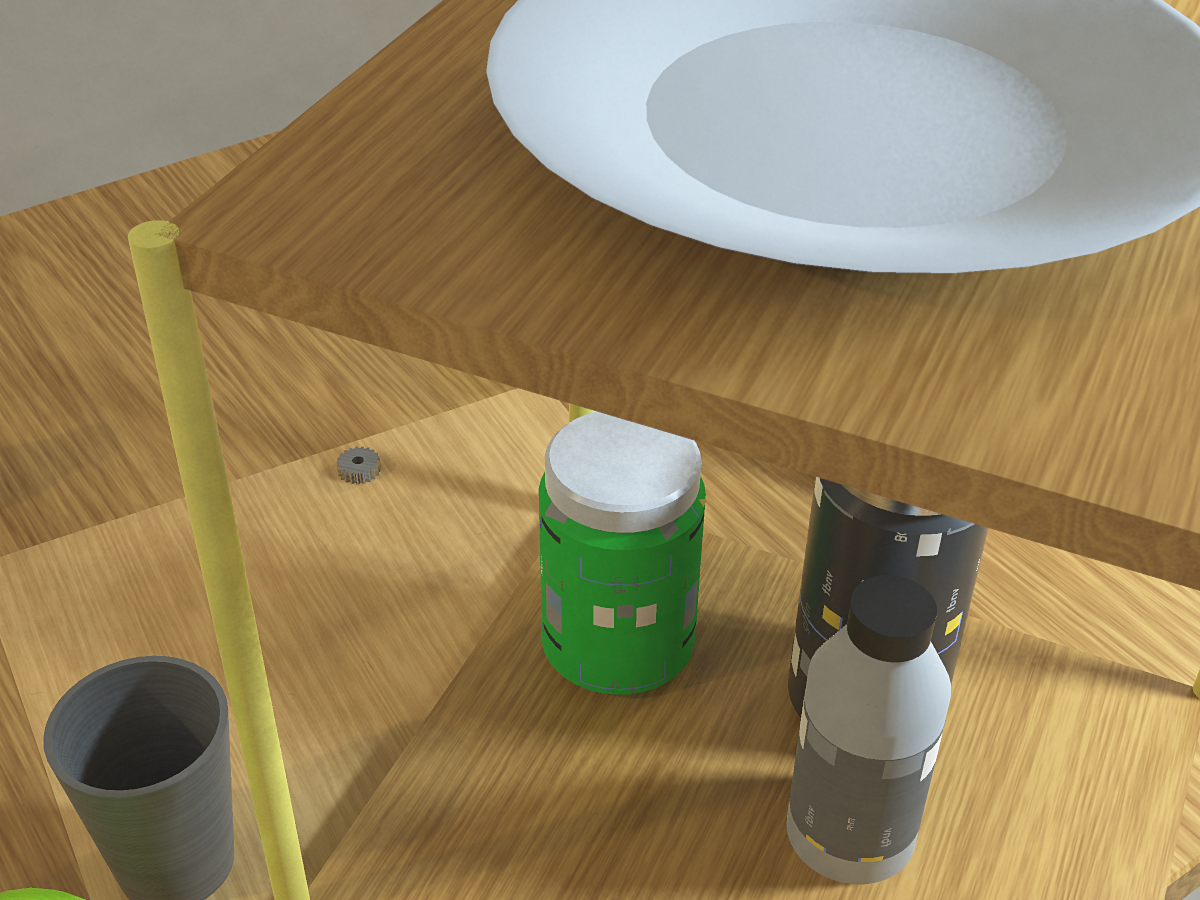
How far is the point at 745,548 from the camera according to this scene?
0.755m

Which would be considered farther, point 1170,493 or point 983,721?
point 983,721

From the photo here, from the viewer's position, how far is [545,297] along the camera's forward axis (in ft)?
1.254

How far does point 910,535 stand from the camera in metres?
0.572

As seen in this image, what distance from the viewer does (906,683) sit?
55.0cm

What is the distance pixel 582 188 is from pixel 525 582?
37.8 cm

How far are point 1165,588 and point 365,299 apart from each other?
0.513 m

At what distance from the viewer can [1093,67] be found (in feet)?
1.496

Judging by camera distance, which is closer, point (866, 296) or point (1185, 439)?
point (1185, 439)

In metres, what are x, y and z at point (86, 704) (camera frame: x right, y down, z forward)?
(-0.196, 0.097, 0.597)

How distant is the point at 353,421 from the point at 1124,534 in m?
0.576

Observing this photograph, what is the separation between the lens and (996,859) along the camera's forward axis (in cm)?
62.3

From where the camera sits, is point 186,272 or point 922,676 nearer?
point 186,272

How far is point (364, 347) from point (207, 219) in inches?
19.43

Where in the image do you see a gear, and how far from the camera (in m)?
(358, 465), 0.811 m

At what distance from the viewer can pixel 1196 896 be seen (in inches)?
66.63

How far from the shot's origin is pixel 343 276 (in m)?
0.388

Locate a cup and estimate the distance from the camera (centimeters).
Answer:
(141, 747), 62.4 centimeters

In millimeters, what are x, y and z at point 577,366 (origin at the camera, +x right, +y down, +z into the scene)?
(-5, -20, 367)
